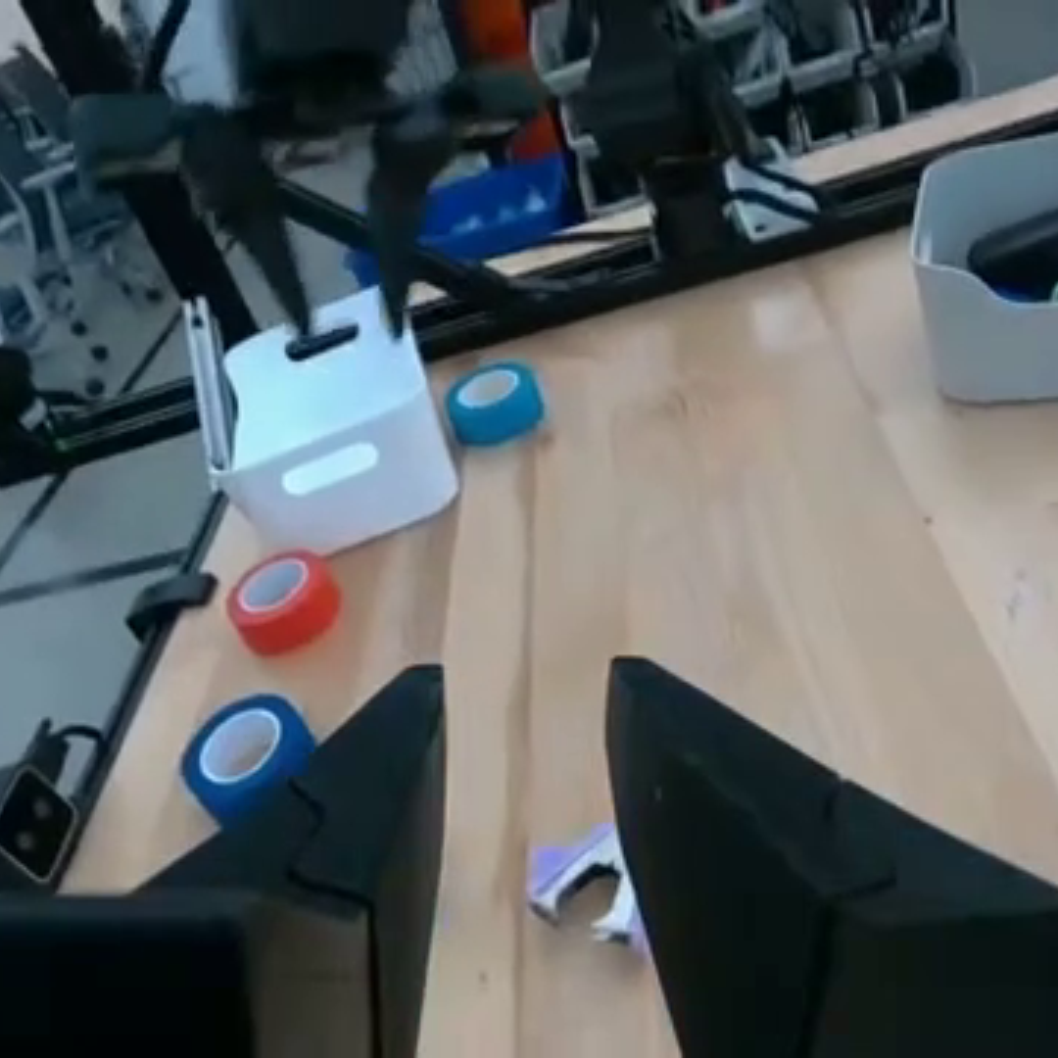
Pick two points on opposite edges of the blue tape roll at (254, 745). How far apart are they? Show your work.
Physical size ~ 5.8 cm
Endpoints: (191, 793), (294, 714)
Size in the image = sqrt((294 - 191)**2 + (793 - 714)**2) = 130 px
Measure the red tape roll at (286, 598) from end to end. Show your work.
Physical size ~ 5.8 cm
Endpoints: (240, 629), (330, 575)
Size in the image = sqrt((330 - 240)**2 + (629 - 575)**2) = 105 px
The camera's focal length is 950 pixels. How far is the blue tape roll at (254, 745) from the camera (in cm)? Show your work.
Distance = focal length * physical size / size in the image = 950 * 5.8 / 130 = 42.4 cm
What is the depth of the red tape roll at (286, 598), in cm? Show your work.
Distance = focal length * physical size / size in the image = 950 * 5.8 / 105 = 52.5 cm
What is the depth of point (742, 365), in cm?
58.6
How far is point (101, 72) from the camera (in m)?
0.633
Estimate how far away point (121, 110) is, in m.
0.340
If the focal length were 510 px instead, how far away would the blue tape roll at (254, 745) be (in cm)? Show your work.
Distance = focal length * physical size / size in the image = 510 * 5.8 / 130 = 22.8 cm
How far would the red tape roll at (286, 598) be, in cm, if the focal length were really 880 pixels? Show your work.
Distance = focal length * physical size / size in the image = 880 * 5.8 / 105 = 48.6 cm
